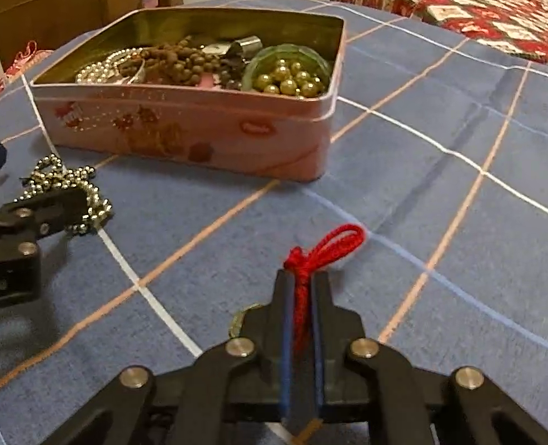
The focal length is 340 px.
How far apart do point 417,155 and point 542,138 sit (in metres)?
0.128

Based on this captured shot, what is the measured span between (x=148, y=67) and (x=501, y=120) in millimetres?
289

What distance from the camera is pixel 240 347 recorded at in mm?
78

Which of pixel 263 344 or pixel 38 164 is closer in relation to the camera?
pixel 263 344

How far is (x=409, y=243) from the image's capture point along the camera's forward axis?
0.153 m

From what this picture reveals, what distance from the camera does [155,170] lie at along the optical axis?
7.31 inches

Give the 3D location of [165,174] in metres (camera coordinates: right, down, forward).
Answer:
(-0.061, -0.026, 0.184)

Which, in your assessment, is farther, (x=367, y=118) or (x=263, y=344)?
(x=367, y=118)

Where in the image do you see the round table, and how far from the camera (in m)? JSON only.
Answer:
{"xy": [476, 173], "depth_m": 0.185}

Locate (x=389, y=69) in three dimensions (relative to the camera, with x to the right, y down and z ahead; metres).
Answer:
(0.104, -0.139, 0.275)

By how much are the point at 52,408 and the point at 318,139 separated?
0.557 feet

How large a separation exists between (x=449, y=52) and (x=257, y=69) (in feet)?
0.767

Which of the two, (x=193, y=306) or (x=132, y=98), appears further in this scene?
(x=132, y=98)

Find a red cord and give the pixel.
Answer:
[320,250]

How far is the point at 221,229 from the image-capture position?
16.0 centimetres

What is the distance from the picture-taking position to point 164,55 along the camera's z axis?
0.751 feet

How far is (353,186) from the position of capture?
0.179 meters

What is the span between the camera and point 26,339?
115 millimetres

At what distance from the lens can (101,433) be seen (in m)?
0.053
